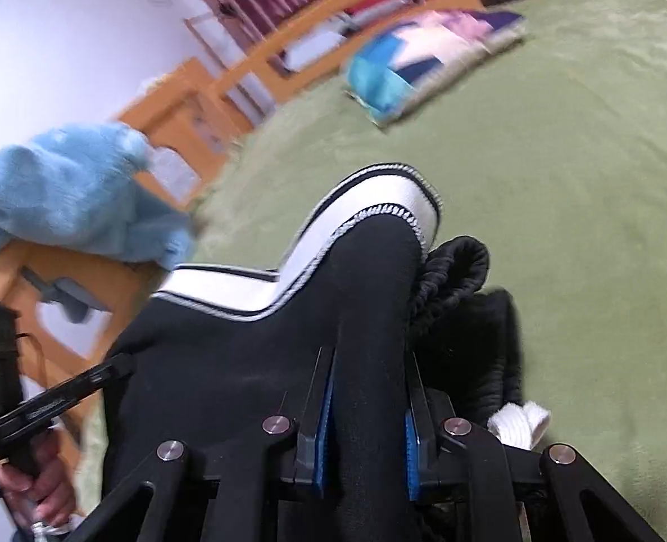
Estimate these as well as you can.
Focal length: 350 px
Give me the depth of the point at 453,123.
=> 413 mm from the camera.
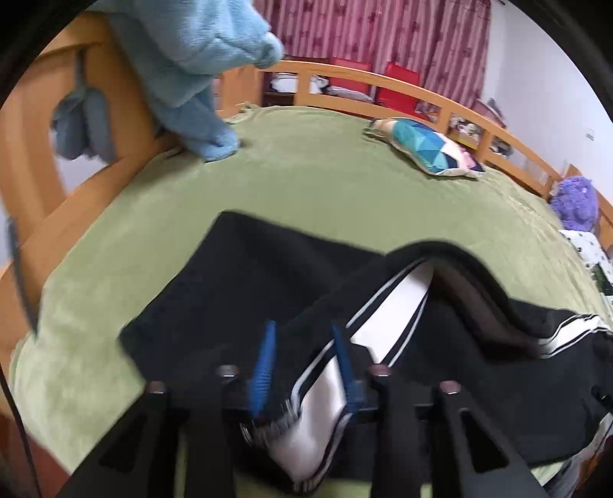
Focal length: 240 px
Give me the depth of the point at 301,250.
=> 233 mm from the camera.
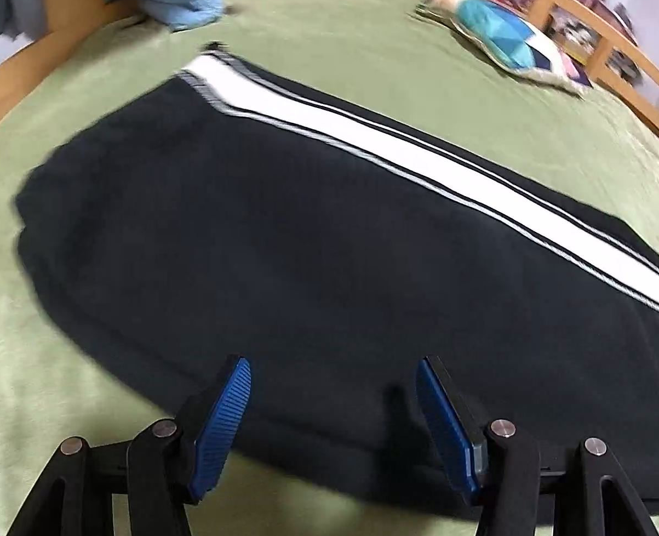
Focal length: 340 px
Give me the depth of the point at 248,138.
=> 195 mm from the camera.
